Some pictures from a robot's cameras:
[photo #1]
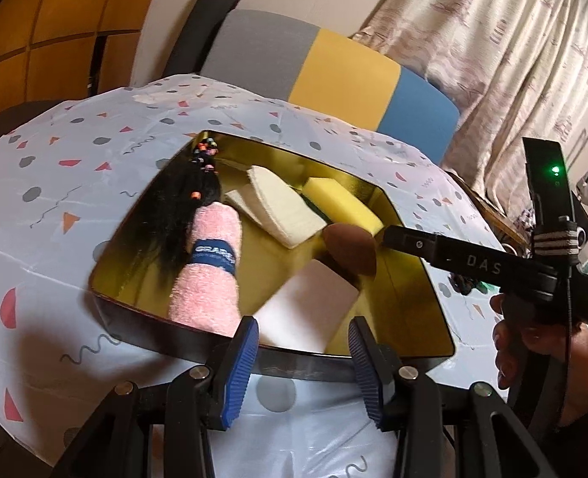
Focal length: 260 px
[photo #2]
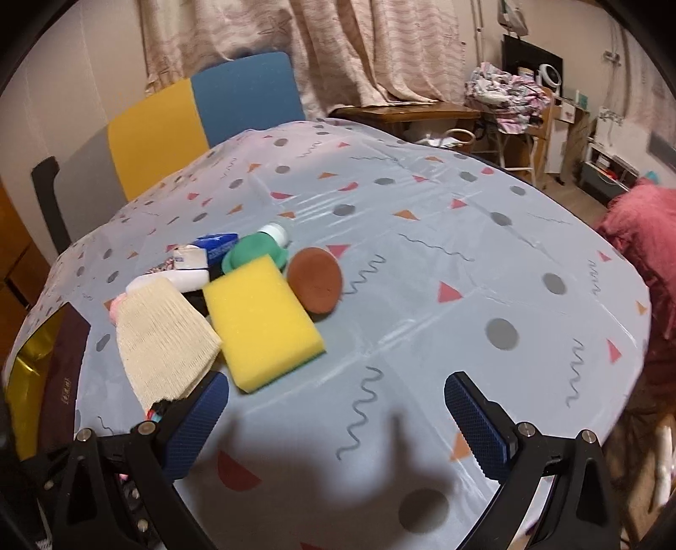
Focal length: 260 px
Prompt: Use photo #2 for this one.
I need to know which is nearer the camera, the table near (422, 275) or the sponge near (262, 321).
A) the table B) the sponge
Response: B

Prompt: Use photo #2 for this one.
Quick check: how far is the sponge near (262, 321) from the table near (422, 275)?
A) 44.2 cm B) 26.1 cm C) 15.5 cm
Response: C

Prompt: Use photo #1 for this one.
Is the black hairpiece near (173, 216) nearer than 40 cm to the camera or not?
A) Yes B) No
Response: A

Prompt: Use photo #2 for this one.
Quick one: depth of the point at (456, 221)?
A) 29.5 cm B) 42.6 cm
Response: A

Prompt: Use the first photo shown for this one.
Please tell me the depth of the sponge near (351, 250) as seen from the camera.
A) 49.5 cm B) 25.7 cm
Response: B

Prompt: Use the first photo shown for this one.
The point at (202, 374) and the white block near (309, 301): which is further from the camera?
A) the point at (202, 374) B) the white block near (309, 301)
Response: B

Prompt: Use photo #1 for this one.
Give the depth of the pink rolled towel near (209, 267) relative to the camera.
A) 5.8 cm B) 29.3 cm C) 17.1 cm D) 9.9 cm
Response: C

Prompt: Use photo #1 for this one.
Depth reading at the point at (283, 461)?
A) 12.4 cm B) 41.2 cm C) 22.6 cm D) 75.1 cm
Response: A

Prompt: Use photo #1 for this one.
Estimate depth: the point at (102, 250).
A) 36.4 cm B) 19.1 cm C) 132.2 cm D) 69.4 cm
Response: B

